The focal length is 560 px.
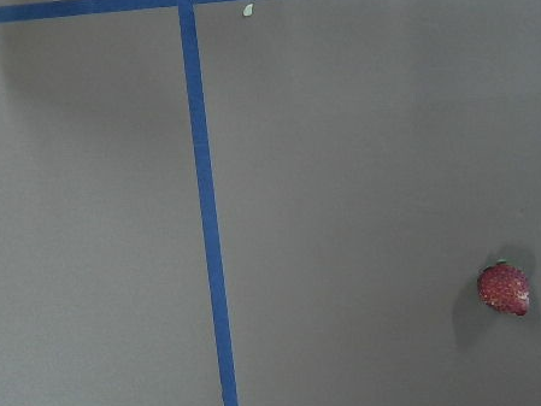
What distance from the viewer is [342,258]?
0.368 m

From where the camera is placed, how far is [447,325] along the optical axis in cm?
37.6

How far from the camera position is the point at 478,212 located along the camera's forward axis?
1.226 ft

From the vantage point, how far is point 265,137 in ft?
1.182

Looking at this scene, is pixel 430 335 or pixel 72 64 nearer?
pixel 72 64

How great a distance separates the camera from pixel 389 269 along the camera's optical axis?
0.371 meters

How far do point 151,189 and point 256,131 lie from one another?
0.251 feet

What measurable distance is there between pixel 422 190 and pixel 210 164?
0.139 m

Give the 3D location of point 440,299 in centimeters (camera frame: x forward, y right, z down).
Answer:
(37.5, 11.3, 6.4)

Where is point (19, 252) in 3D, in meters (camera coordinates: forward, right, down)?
(0.352, -0.159, 0.031)

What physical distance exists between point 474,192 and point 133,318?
0.238 m

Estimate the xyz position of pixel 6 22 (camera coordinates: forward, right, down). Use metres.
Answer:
(0.344, -0.163, -0.112)

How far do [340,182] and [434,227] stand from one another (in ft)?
0.227

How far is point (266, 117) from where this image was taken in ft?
1.180

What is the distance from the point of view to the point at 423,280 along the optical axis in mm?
373

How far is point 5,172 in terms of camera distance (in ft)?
1.143

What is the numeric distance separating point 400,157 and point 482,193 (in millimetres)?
60

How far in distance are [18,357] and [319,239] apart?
0.209 meters

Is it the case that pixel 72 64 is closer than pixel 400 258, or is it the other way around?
pixel 72 64

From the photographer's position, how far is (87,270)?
0.356m
